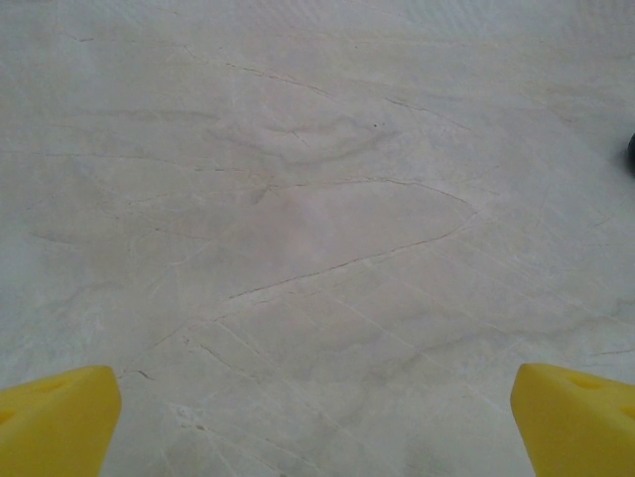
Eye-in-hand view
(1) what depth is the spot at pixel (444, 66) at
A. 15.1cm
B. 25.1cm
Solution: B
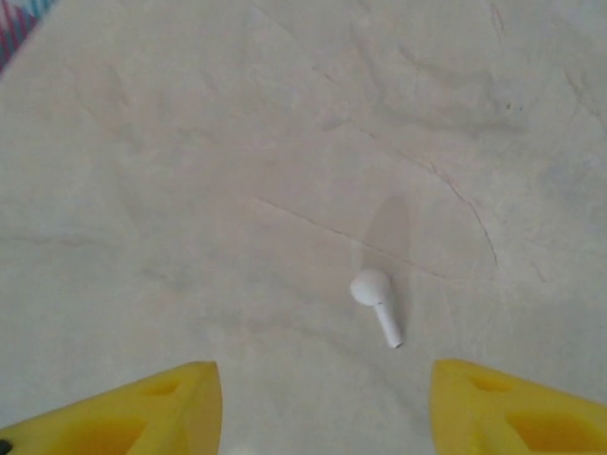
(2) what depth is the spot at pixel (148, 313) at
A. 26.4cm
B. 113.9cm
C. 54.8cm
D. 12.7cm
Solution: A
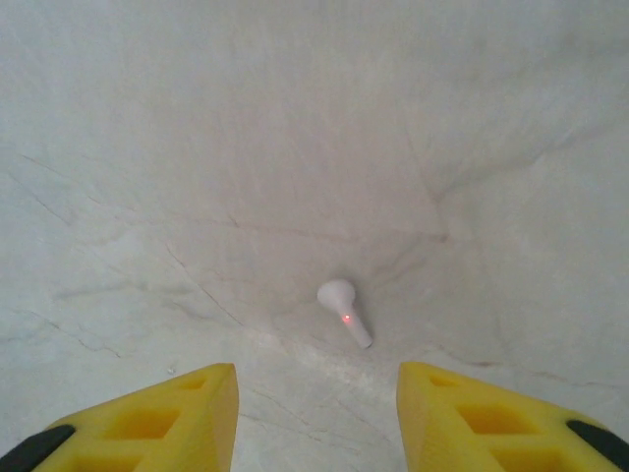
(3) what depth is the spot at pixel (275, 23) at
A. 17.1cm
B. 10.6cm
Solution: A
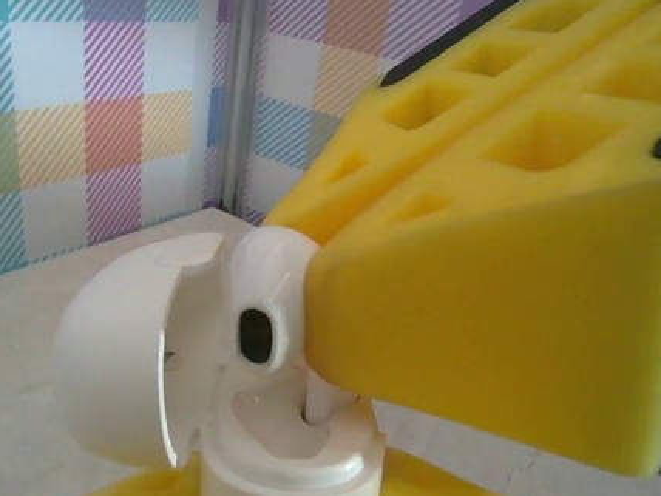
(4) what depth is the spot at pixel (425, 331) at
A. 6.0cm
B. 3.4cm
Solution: A
